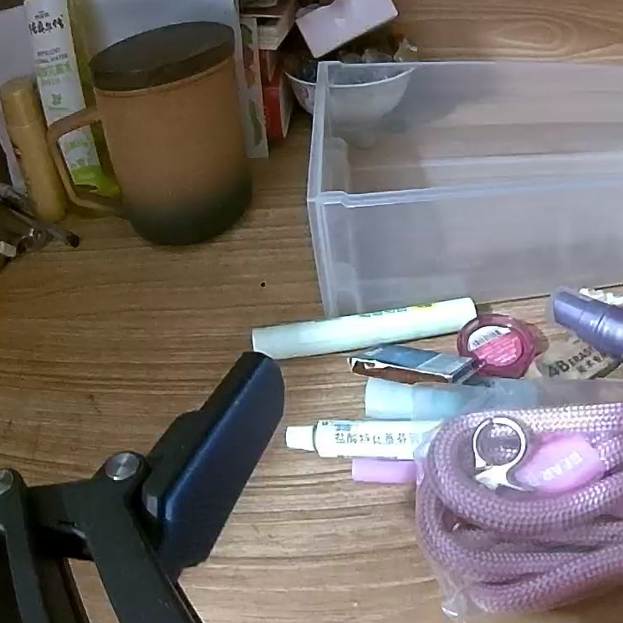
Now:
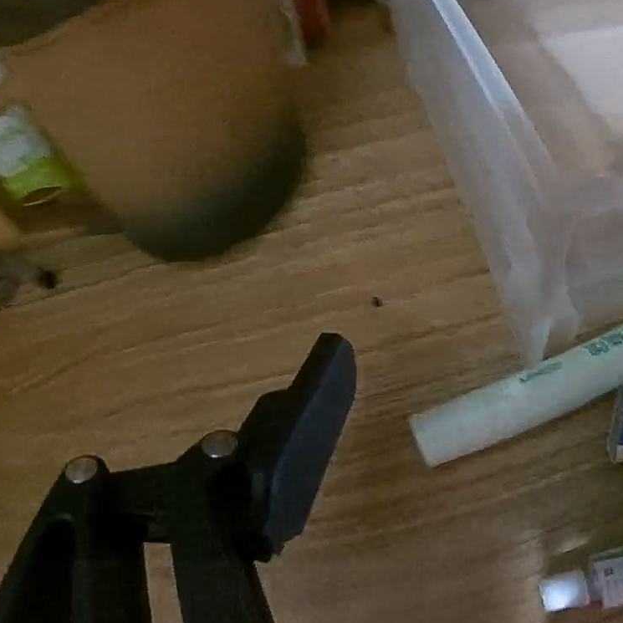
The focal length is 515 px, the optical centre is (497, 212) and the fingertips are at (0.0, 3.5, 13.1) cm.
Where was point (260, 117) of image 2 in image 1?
[224, 172]
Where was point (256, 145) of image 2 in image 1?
[219, 189]
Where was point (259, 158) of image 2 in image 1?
[219, 196]
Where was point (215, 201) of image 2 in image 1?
[187, 214]
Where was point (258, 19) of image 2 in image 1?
[238, 117]
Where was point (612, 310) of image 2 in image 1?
[385, 303]
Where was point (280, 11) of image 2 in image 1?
[255, 117]
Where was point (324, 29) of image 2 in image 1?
[282, 136]
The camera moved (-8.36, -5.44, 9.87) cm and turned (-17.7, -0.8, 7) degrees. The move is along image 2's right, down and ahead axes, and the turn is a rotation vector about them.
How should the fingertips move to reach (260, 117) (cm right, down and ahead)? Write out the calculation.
In image 1: (224, 172)
Lens distortion: too large to triangulate
Estimated depth ≈ 15.2 cm
Right of the camera ≈ -7.7 cm
Down from the camera ≈ -3.1 cm
Offset = (right, down, depth) - fingertips = (-7.7, -3.1, 15.2) - (0.0, 3.5, 13.1) = (-7.7, -6.6, 2.1) cm
Would closing now pinch that exact spot? no
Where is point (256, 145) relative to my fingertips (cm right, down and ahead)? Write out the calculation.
In image 1: (219, 189)
Lens distortion: noticeable, but triangulation still works here
Corrected for the turn = (219, 189) rotated by (17.7, 0.8, -7) degrees = (203, 60)
Shift in y = 60 - 145 = -85 px
Pixels from centre = 60 - 212 = -152 px
Depth = (focal length × move down - pixels from centre × move ahead) / shift = (515 × (-5.44) - (-152) × 9.87) / (-85) = (-2801.6 - (-1500.24)) / (-85) = -1301.36 / (-85) = 15.3 cm
Right of the camera ≈ -7.8 cm
Down from the camera ≈ -2.2 cm
Offset = (right, down, depth) - fingertips = (-7.8, -2.2, 15.3) - (0.0, 3.5, 13.1) = (-7.8, -5.7, 2.2) cm
Would closing now pinch that exact spot? no
